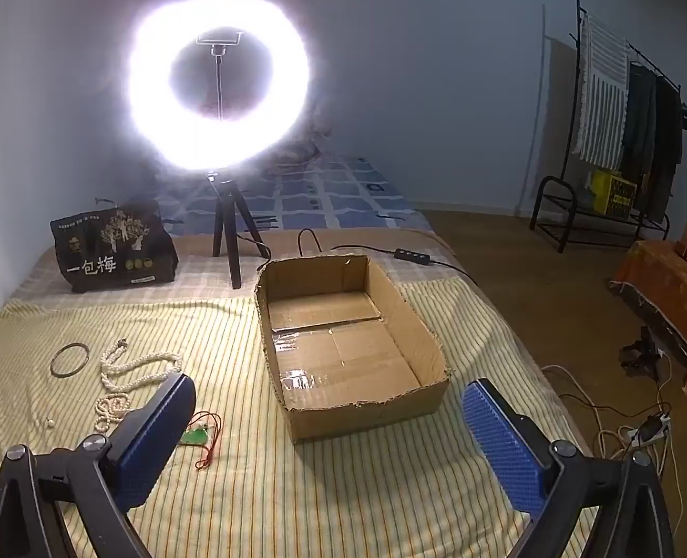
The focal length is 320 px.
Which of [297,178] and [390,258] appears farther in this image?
[297,178]

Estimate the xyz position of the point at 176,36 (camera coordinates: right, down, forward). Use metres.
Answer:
(-0.237, -0.356, 0.325)

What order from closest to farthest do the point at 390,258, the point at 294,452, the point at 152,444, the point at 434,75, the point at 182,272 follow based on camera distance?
the point at 152,444 < the point at 294,452 < the point at 182,272 < the point at 390,258 < the point at 434,75

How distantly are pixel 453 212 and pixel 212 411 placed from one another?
6.290 feet

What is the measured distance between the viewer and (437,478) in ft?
0.840

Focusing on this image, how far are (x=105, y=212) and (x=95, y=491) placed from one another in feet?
1.778

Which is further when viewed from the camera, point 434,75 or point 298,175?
point 434,75

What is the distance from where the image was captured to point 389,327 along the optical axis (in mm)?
435

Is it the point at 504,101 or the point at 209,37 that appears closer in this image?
the point at 209,37

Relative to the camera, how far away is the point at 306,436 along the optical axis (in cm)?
27.8

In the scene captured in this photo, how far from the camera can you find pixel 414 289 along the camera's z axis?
528 millimetres

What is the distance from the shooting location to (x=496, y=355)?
0.403m

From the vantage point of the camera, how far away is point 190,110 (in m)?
0.408

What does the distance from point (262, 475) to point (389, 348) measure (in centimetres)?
22.3

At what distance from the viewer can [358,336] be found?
0.422 meters

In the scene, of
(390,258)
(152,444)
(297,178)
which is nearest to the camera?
(152,444)

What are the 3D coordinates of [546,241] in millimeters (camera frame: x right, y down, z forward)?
(1236, -228, 1677)

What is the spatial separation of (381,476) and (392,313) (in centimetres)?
21.9

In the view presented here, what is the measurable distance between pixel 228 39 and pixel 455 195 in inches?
71.31

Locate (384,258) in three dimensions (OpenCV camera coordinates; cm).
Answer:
(8.0, -4.0, 62.9)

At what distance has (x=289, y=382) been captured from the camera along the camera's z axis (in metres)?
0.348

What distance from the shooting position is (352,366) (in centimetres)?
37.4

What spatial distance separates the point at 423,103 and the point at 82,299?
70.40 inches
